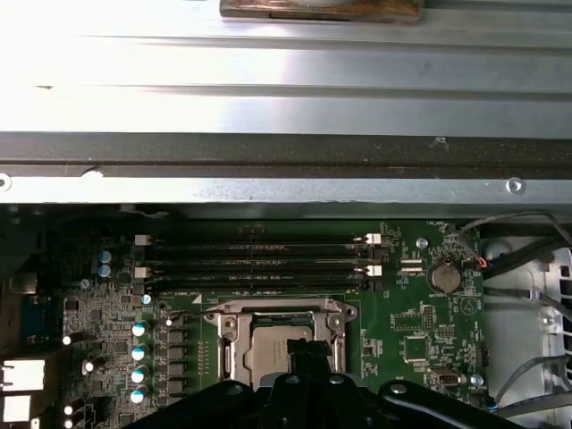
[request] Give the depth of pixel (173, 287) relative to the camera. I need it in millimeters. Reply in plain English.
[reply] Looks like 234 millimeters.
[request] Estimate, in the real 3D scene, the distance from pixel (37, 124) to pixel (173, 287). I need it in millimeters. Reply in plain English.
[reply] ~164 millimeters
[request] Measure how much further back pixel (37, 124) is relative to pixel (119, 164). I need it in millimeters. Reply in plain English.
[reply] 171 millimeters behind.
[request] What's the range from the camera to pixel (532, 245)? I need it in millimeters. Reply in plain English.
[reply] Depth: 261 millimeters.
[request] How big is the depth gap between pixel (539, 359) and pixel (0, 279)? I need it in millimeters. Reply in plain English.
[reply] Close to 77 millimeters.
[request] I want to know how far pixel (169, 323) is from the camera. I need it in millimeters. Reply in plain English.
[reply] Approximately 226 millimeters.
